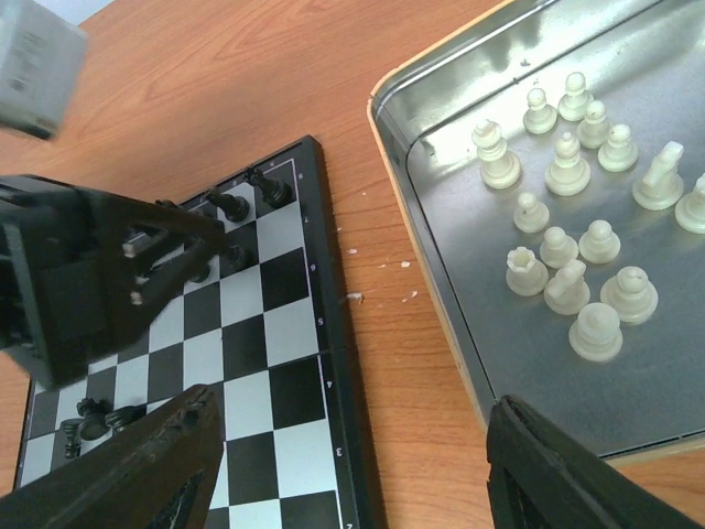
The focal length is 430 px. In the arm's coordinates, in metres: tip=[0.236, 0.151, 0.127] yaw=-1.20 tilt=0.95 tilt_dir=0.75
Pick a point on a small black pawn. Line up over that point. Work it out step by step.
Small black pawn: at (236, 208)
Where the gripper would land: (482, 420)
Error right in the picture: about -0.133 m
Error up in the picture: about 0.128 m
Picture right, in the arm's axes = (cos(yaw), sin(yaw)) = (cos(-1.20), sin(-1.20)) = (0.362, -0.932)
Picture up, in the arm's axes = (-sin(yaw), cos(yaw)) = (0.932, 0.362)
Move = error right * picture right + error up * picture up = -0.133 * (0.362, -0.932) + 0.128 * (0.932, 0.362) = (0.071, 0.170) m
Goal = tip + move = (0.236, 0.151) + (0.071, 0.170) = (0.307, 0.321) m
Distance to move = sqrt(0.071^2 + 0.170^2) = 0.184 m
Already lined up (within 0.02 m)? 0.184 >= 0.02, so no
